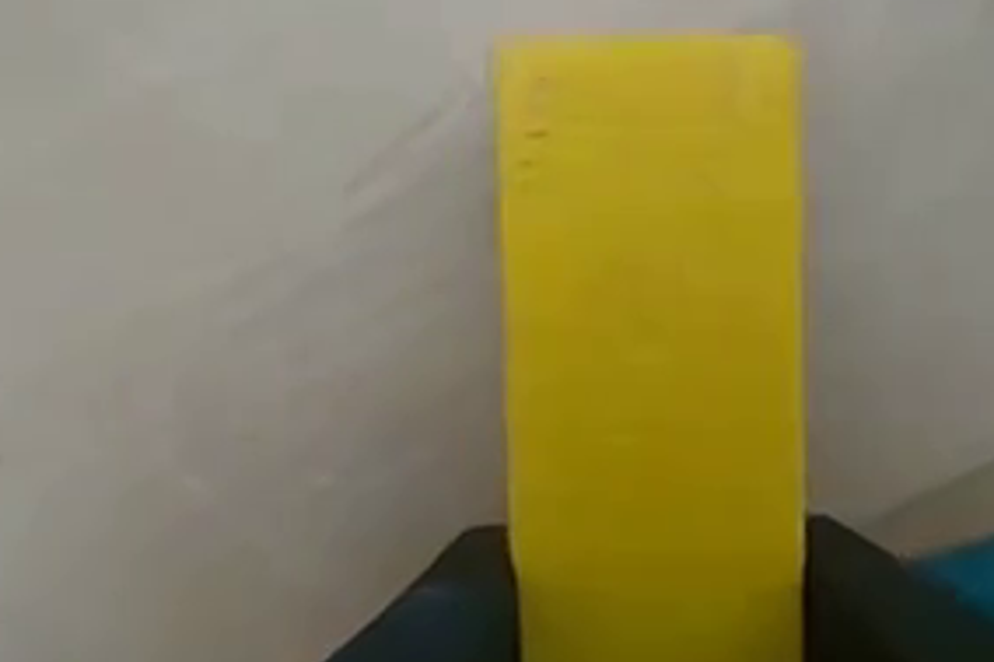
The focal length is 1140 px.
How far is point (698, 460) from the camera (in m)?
0.091
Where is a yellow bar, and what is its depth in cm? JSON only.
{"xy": [652, 180], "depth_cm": 9.0}
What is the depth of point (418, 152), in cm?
10.3
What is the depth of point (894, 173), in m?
0.101
